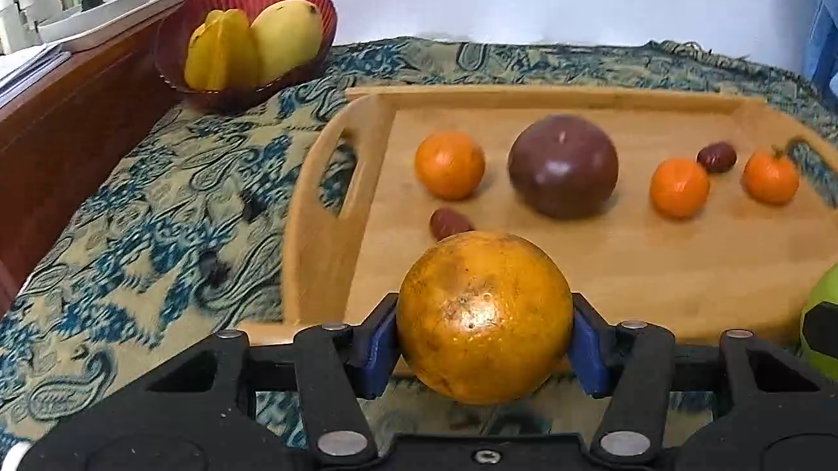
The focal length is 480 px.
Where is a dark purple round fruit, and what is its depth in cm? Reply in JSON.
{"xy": [562, 167], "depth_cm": 25.7}
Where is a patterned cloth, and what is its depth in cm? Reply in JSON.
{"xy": [134, 232], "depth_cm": 27.5}
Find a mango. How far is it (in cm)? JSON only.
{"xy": [287, 39], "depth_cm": 43.4}
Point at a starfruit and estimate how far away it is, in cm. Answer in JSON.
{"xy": [221, 52], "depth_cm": 39.2}
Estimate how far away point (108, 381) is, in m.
0.18
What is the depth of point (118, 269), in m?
0.25
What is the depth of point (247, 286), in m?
0.24
